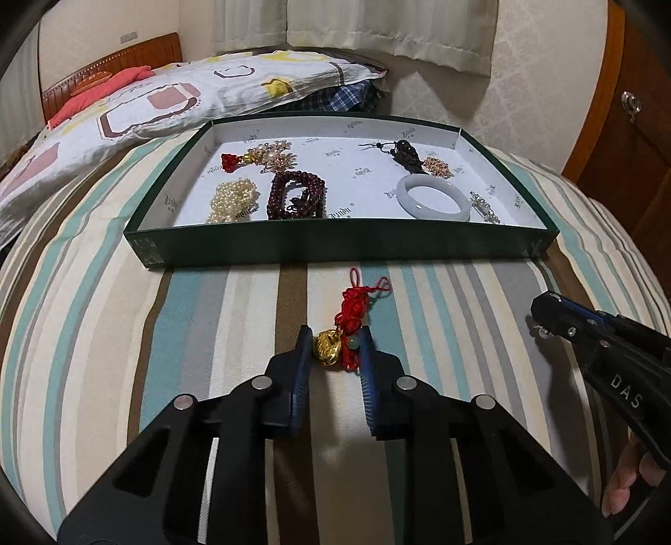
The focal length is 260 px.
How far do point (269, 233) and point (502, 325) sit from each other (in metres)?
0.157

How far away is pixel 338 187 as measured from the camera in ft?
0.719

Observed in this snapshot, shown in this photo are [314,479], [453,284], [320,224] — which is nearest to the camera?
[314,479]

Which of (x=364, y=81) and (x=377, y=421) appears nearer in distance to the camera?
(x=377, y=421)

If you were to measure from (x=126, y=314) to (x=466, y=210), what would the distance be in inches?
10.89

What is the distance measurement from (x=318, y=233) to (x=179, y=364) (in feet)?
0.349

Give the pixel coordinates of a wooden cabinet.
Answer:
(628, 125)

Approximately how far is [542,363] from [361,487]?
0.450 feet

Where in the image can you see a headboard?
(108, 63)

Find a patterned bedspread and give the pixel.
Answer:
(138, 105)

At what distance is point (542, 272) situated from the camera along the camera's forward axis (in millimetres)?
174

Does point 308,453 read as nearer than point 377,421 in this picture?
No

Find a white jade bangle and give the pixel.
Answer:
(433, 197)

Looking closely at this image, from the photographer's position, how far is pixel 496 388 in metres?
0.115

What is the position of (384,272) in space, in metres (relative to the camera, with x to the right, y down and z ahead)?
(0.032, 0.001, 0.163)

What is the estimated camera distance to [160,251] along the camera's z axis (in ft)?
0.449

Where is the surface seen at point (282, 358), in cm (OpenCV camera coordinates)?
(-2.1, 3.4, 9.6)

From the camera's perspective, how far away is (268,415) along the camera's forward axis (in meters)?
0.066

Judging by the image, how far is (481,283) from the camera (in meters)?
0.163

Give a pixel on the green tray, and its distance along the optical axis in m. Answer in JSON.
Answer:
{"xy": [344, 247], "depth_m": 0.154}

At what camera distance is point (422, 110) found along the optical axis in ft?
2.569

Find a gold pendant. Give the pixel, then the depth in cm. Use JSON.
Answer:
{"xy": [328, 348], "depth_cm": 12.1}

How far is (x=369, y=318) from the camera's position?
0.464 ft
